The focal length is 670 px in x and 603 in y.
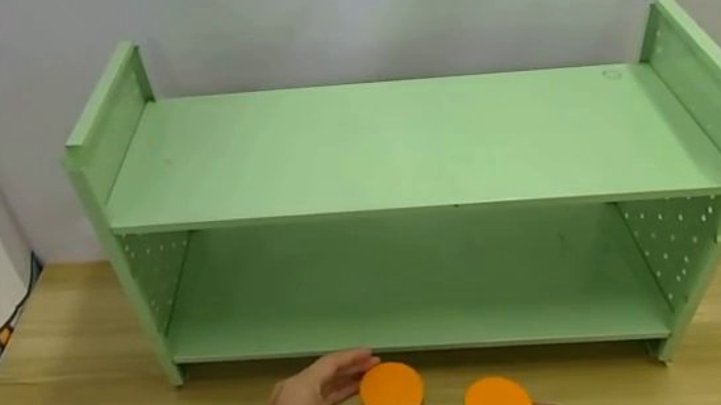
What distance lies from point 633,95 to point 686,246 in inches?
6.44

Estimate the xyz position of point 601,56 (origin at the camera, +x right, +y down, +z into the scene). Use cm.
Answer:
(25.1, -17.0, 69.7)

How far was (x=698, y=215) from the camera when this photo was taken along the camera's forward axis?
0.614m

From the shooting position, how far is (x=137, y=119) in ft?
2.097

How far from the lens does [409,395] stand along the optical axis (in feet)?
1.902

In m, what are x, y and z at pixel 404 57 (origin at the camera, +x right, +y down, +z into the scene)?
(0.045, -0.166, 0.680)

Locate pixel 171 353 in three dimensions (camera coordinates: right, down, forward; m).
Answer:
(-0.186, 0.161, 0.673)

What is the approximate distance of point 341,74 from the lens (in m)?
0.682

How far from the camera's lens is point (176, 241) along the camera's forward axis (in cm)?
74.9

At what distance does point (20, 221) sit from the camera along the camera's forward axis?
2.712 ft

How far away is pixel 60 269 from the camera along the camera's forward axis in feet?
2.852

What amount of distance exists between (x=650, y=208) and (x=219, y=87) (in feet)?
1.536

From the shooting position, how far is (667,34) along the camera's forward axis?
0.612 metres

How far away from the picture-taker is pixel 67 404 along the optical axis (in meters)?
0.708
